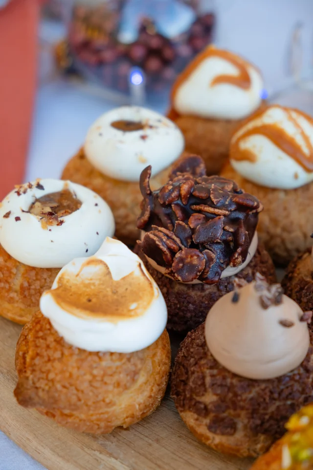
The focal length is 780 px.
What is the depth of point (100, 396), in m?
0.287
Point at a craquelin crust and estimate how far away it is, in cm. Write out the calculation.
Pixel: (89, 379)
Edges: (15, 366), (164, 392)
Span in pixels = √((164 - 15)² + (392 - 366)²) = 151 px
Actual span ≈ 5.6 cm
Distance from the camera = focal length × actual span / span in pixels = 780 × 5.6 / 151 = 28.9 cm
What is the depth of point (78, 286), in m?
0.296
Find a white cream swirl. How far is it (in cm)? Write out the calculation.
Pixel: (106, 302)
Edges: (45, 292), (166, 312)
Span in pixels = √((166 - 45)² + (312 - 292)²) = 123 px
Actual span ≈ 4.6 cm
Distance from the camera = focal length × actual span / span in pixels = 780 × 4.6 / 123 = 29.2 cm
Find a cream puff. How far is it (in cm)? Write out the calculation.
Pixel: (96, 344)
Edges: (73, 428), (124, 245)
Span in pixels = √((124 - 73)² + (428 - 245)²) = 190 px
Actual span ≈ 7.1 cm
Distance from the camera = focal length × actual span / span in pixels = 780 × 7.1 / 190 = 29.1 cm
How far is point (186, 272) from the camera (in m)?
0.298
